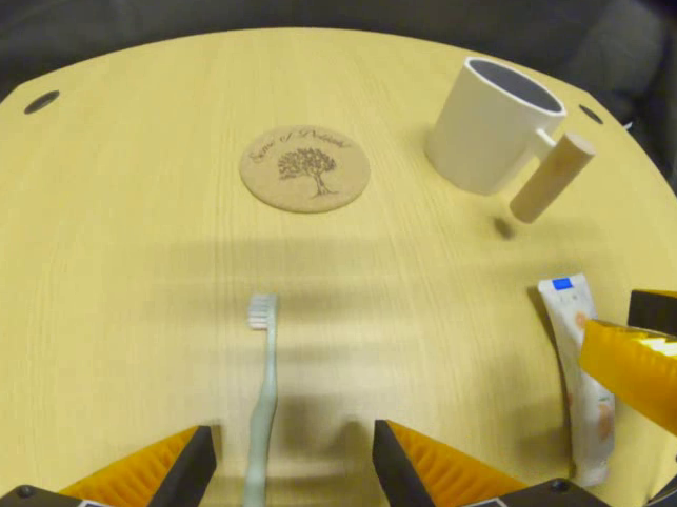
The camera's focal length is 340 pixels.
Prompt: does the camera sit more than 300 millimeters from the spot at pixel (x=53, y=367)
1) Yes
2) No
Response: 2

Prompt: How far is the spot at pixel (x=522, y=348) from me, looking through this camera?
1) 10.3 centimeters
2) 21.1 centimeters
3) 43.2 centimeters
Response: 2

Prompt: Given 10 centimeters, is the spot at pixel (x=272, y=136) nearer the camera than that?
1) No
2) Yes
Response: 1

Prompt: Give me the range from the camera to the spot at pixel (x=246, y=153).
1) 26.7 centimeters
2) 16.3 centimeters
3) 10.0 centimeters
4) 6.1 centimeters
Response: 1

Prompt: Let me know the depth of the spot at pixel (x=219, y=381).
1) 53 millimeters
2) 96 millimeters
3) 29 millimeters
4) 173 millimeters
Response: 4

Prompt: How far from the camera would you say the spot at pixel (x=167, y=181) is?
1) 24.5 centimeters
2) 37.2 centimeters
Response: 1

